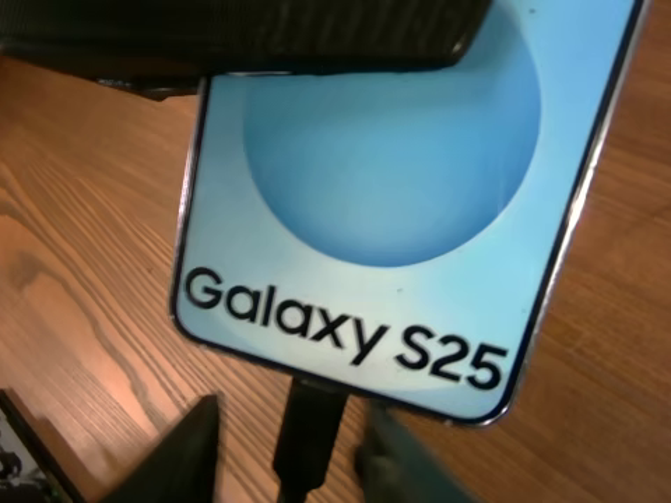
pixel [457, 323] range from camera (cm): 8.0
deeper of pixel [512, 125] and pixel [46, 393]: pixel [46, 393]
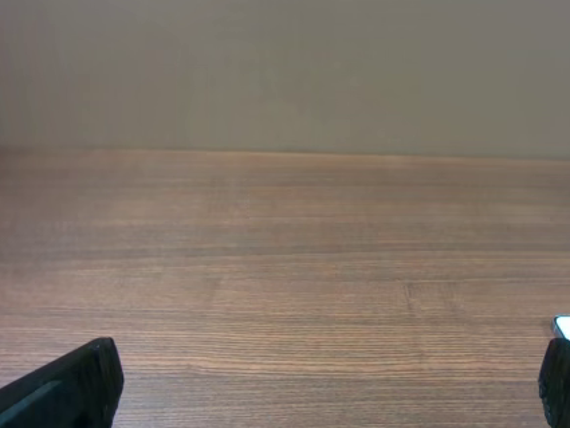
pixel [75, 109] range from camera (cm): 64.0
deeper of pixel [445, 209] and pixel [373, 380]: pixel [445, 209]
